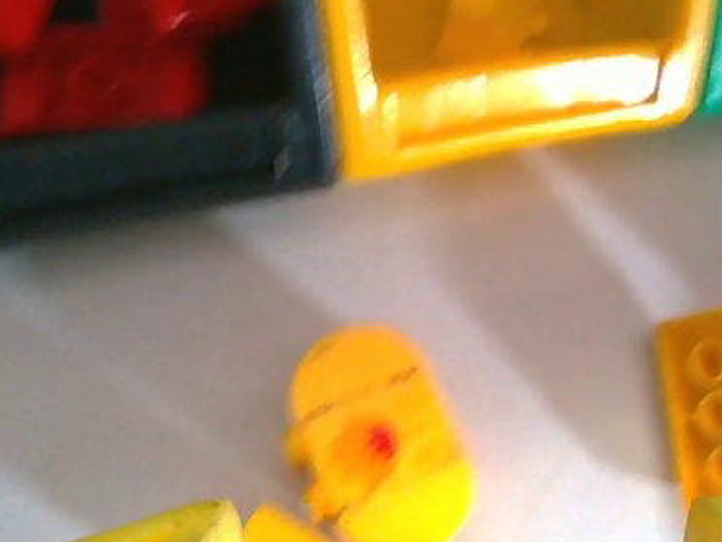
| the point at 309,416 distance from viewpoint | 20.3 cm |
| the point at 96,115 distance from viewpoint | 22.9 cm |
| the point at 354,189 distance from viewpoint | 25.7 cm |
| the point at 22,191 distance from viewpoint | 20.9 cm |
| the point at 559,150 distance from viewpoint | 26.8 cm |
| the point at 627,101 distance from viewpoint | 23.5 cm |
